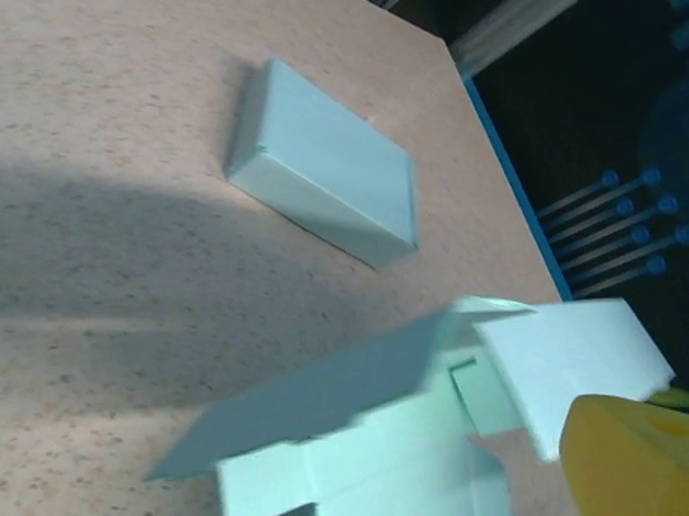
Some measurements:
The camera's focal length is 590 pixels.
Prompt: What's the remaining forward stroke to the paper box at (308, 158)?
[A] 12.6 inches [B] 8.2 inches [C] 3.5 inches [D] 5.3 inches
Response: [A]

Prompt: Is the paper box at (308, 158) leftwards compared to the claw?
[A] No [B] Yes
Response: [A]

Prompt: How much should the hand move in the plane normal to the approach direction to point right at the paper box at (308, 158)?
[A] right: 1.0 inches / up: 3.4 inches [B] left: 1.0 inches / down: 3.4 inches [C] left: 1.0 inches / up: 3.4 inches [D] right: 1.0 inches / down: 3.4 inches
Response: [D]

